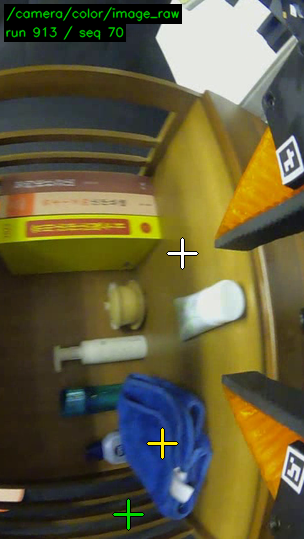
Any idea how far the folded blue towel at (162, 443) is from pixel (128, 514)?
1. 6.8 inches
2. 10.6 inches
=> 1. 6.8 inches
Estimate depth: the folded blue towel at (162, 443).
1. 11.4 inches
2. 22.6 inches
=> 1. 11.4 inches
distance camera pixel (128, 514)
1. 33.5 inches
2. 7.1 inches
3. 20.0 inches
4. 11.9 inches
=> 4. 11.9 inches
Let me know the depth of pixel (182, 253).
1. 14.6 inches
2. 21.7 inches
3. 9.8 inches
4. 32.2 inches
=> 1. 14.6 inches
